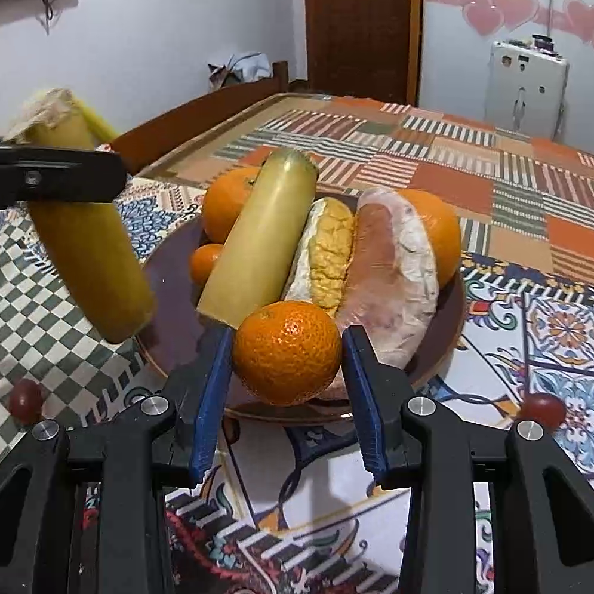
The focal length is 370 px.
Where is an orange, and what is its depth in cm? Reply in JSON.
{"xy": [286, 353], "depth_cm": 10.5}
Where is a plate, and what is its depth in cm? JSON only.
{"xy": [169, 340], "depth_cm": 18.4}
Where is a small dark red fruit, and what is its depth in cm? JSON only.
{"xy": [27, 394], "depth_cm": 15.4}
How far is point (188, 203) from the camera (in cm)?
33.9
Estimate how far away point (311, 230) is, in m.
0.184
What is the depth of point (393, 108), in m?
1.147
